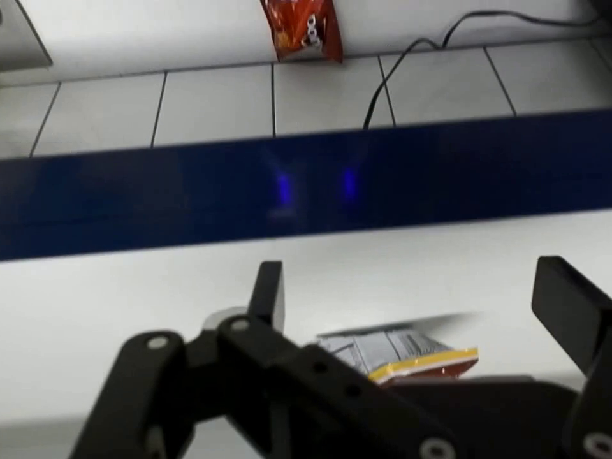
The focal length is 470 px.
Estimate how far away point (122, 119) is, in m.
0.810
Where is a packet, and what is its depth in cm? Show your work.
Location: (304, 24)
Edges: (271, 31), (338, 31)
Size in the image = 338 - 271 = 67 px
Actual size: about 11.6 cm
Distance = focal length * actual size / size in the image = 470 * 11.6 / 67 = 81.4 cm
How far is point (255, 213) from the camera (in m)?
0.237
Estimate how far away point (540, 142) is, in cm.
25.7
